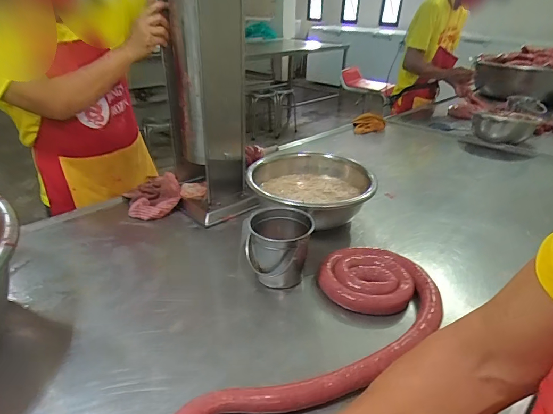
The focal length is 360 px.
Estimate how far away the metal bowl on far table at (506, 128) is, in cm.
159.2
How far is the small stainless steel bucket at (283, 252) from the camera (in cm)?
78.4
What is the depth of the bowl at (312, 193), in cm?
99.3
